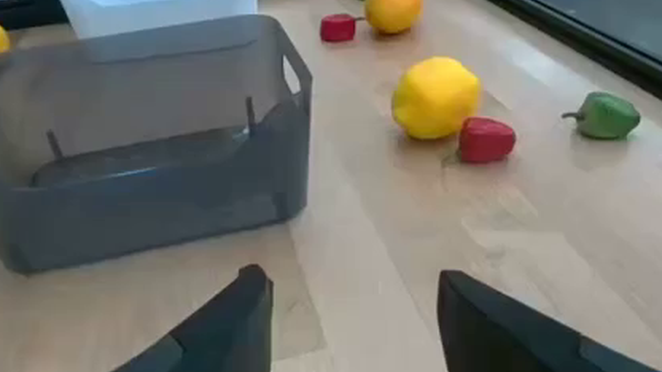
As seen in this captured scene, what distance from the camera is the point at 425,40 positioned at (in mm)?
519

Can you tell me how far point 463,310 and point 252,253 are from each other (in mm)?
201

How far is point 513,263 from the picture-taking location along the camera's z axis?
0.27m

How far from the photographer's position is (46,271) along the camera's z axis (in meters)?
0.27

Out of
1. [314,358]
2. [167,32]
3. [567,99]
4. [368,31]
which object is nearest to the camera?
[314,358]

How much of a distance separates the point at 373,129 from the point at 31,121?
237mm

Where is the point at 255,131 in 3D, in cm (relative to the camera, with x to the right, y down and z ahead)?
(-3.8, -2.7, 25.6)

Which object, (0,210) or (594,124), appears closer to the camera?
(0,210)

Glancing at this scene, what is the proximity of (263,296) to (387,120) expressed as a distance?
31.7 cm

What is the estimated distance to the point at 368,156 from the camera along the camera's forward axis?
0.35 metres

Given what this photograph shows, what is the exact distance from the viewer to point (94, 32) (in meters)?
0.50

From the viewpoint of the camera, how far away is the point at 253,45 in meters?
0.36

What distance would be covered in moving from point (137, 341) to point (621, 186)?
0.29m

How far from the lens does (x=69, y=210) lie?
249mm

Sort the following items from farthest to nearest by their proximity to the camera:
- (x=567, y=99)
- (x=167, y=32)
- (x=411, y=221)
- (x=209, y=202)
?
(x=567, y=99)
(x=167, y=32)
(x=411, y=221)
(x=209, y=202)

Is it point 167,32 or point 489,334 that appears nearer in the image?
point 489,334

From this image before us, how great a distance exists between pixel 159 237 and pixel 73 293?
52 mm

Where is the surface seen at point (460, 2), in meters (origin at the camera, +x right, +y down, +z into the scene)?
(0.152, -0.217, 0.616)

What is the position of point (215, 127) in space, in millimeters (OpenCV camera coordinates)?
(-87, -44, 385)

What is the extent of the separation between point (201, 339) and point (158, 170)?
19.3 cm

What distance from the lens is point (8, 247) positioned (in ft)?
0.85

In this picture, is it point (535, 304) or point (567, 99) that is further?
point (567, 99)

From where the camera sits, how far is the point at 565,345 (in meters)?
0.07
